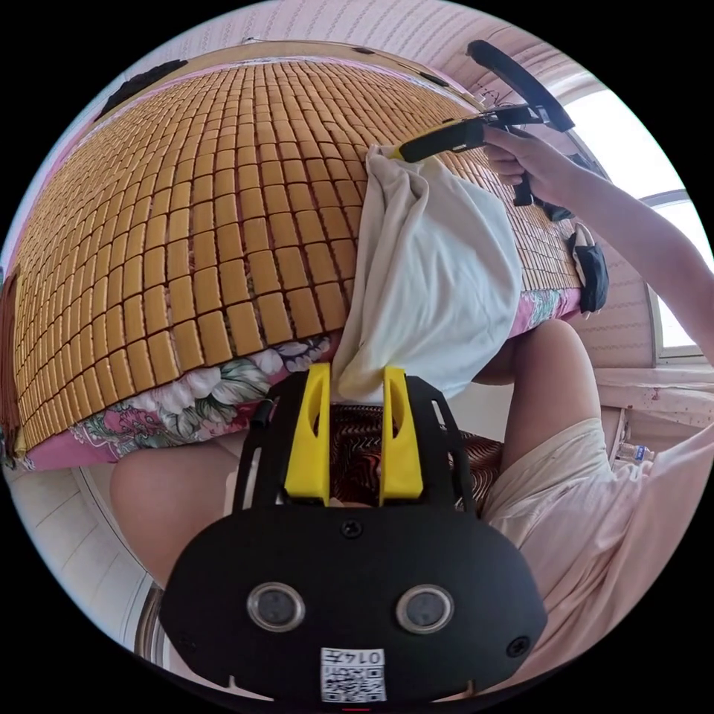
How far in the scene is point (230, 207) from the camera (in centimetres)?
12.5

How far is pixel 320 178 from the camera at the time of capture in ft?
0.49

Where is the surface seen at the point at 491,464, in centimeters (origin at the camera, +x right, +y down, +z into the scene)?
(20.4, 15.7, 26.8)

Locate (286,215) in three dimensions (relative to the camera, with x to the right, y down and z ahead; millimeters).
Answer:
(-62, -123, 141)

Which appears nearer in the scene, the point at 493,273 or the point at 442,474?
the point at 442,474

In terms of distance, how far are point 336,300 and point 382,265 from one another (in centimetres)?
4.8

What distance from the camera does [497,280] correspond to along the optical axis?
7.81 inches

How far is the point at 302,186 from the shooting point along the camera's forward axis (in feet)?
0.48

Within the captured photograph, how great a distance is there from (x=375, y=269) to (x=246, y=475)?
0.16m

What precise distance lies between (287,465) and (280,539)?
27 millimetres

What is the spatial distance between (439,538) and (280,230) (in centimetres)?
20.0

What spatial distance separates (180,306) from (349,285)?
0.13m

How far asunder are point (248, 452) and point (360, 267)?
0.482 feet

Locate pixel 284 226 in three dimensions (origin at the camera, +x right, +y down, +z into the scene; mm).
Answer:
(-62, -111, 140)

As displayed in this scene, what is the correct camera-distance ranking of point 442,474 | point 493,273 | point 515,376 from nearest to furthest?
point 442,474 → point 493,273 → point 515,376

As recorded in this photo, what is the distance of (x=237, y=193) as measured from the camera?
0.12 metres

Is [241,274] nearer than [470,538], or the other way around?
[470,538]

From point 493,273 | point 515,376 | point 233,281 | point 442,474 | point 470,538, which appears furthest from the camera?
point 515,376

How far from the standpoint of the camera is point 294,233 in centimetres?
14.4

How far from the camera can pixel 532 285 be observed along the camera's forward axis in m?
0.26

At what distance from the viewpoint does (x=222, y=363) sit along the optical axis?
128 millimetres

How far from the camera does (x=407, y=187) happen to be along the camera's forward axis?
16.0 centimetres

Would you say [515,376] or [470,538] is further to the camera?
[515,376]
